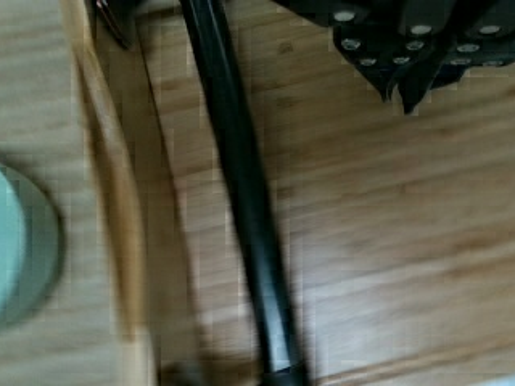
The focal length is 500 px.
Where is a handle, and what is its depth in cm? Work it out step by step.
Location: (237, 185)
Endpoints: (228, 196), (268, 188)
Size in pixels = sqrt((268 - 228)^2 + (196 - 188)^2) = 41 px
Actual size: about 2.0 cm
Depth = focal length * actual size / size in pixels = 500 * 2.0 / 41 = 24.4 cm
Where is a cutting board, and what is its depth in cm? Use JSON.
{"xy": [453, 224], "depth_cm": 31.2}
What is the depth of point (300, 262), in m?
0.310
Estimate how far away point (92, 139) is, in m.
0.226
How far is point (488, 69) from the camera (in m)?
0.329
